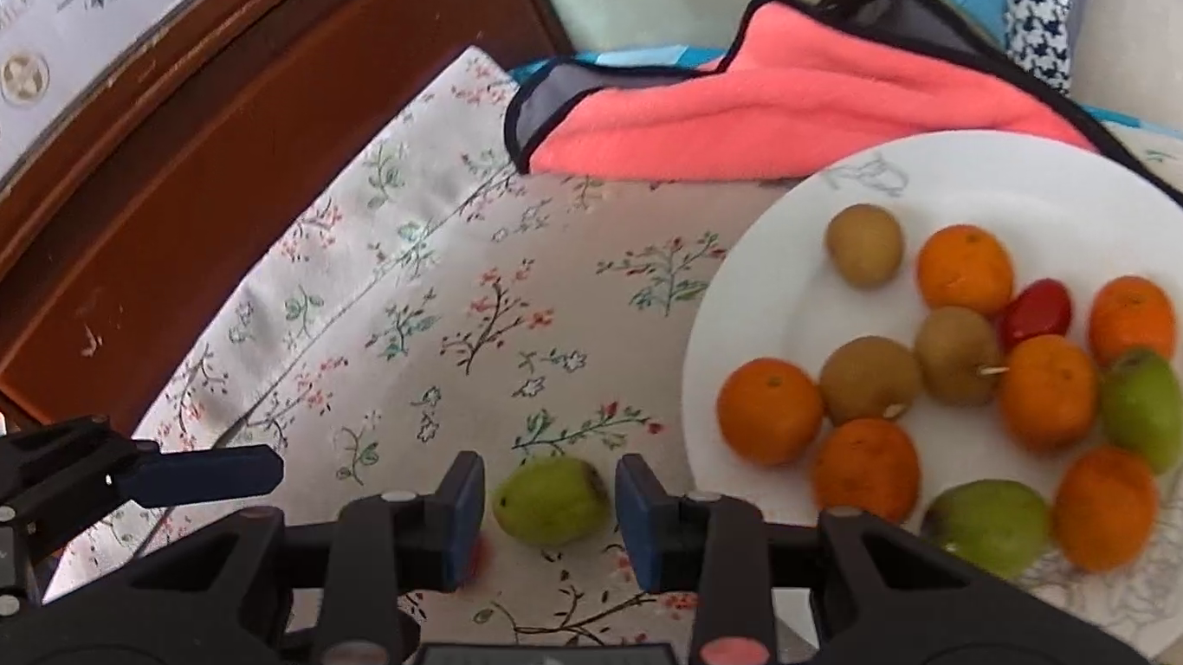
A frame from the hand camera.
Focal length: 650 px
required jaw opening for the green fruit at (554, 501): 0.035 m.
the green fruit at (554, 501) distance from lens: 0.188 m.
